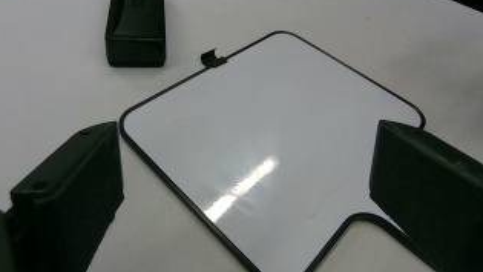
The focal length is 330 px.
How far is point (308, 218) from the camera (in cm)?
20.3
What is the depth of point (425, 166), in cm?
7.7
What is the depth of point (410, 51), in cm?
36.1
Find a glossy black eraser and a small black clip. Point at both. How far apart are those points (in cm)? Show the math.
Glossy black eraser: pixel (135, 33), depth ≈ 27.4 cm
Small black clip: pixel (212, 62), depth ≈ 29.6 cm
Difference in the image plane ≈ 6.6 cm
Depth difference = 29.6 − 27.4 = 2.2 cm
Distance = √(difference in the image plane² + depth difference²) = √(6.6² + 2.2²) = 7.0 cm
